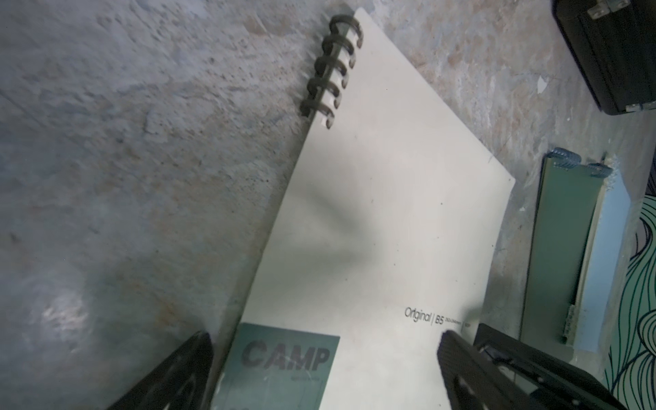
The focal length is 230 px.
Verify: TCP axis passes within 5 cm of the beige notebook. Yes or no?
yes
How far forward until the jaws are level with the beige notebook, in cm? Just the number.
4.5
